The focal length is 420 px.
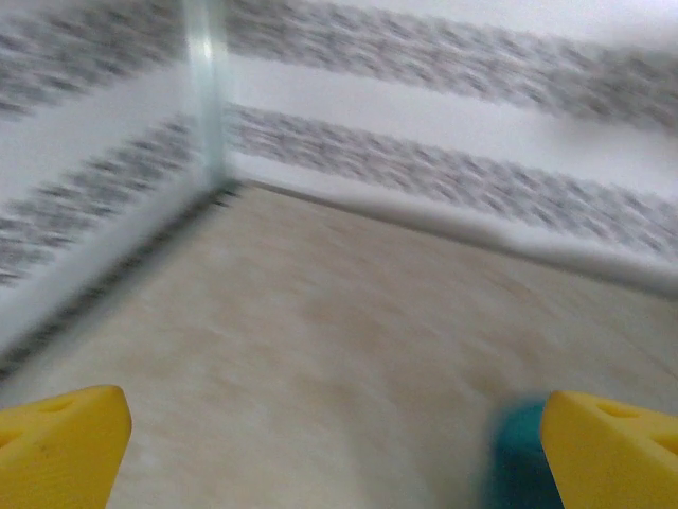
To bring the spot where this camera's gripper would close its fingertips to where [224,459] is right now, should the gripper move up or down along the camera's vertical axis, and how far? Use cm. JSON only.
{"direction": "down", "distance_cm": 11.2}

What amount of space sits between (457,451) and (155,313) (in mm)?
296

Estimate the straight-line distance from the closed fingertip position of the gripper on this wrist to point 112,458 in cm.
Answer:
4.9

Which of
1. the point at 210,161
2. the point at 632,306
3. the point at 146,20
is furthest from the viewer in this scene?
the point at 210,161

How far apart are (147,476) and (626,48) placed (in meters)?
0.539

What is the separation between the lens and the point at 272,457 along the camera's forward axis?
30.4 cm

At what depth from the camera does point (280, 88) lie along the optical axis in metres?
0.521

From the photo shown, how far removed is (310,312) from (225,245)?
146mm

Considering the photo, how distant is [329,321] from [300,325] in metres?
0.030

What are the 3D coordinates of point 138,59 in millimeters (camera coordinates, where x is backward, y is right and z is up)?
(-428, -201, 205)

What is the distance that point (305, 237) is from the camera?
1.690 feet

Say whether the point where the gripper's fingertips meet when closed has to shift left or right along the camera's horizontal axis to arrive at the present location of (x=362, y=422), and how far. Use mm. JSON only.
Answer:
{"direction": "right", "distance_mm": 24}

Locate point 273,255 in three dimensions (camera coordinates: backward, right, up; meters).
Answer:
(-0.485, -0.067, 0.003)

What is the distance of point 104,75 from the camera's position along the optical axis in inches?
15.57

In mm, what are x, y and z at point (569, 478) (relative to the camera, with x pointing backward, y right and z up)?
(-85, 49, -45)

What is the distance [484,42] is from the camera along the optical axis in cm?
41.9

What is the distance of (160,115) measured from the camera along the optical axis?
48.2 cm

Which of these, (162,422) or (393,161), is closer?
(162,422)

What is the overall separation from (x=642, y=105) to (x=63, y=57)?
21.10 inches

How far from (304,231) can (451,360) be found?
23.7cm

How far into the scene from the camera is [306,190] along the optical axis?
59.6 cm

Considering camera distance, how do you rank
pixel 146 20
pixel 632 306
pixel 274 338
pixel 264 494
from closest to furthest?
pixel 264 494
pixel 274 338
pixel 146 20
pixel 632 306

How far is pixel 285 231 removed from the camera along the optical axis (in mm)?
520

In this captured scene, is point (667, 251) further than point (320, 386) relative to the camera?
Yes

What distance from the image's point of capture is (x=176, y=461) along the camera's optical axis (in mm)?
297

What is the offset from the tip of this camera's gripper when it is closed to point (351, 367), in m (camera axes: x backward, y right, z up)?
(-0.277, 0.016, -0.063)

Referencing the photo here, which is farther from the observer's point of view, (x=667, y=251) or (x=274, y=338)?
(x=667, y=251)
